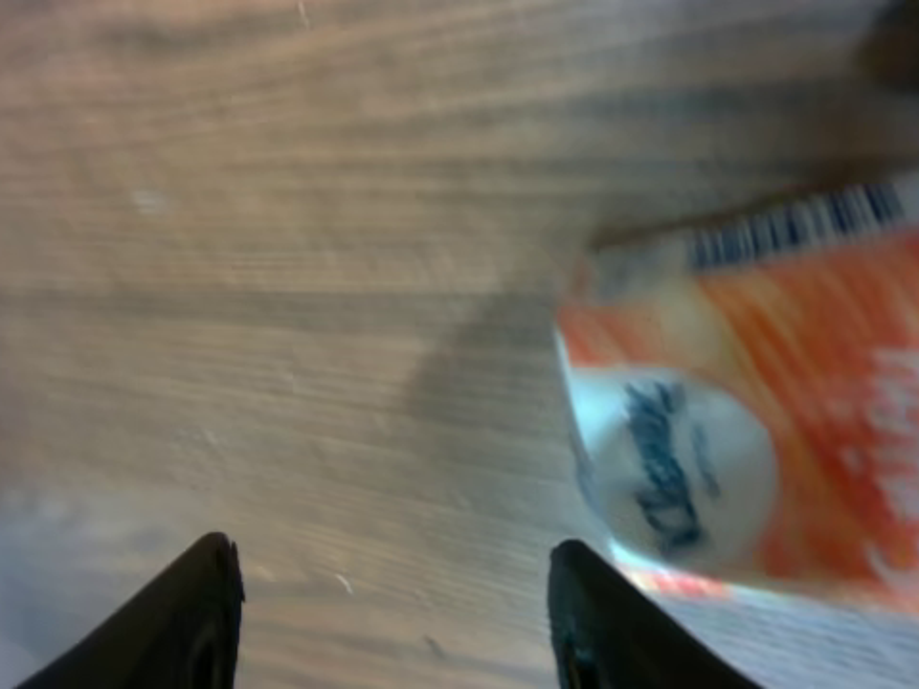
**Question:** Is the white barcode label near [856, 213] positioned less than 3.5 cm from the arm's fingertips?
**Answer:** no

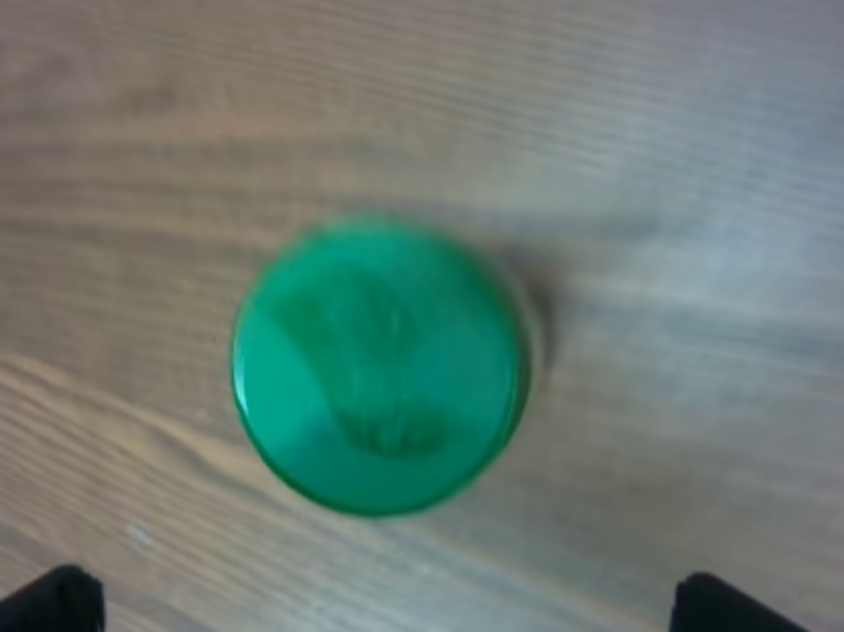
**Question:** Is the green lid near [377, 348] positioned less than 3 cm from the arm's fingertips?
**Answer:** no

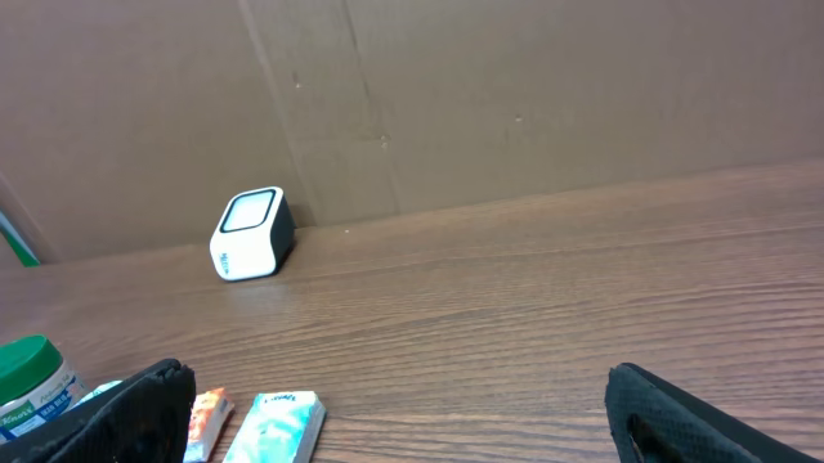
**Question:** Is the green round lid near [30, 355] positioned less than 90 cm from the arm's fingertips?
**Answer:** yes

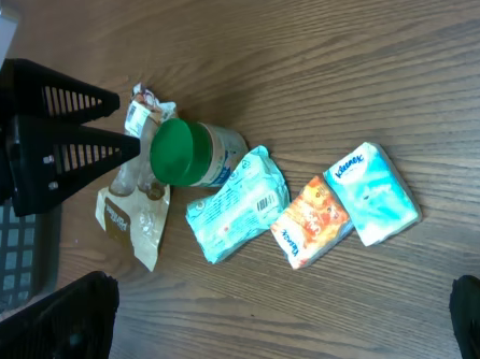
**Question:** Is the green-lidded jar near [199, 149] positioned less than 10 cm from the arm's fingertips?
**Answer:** no

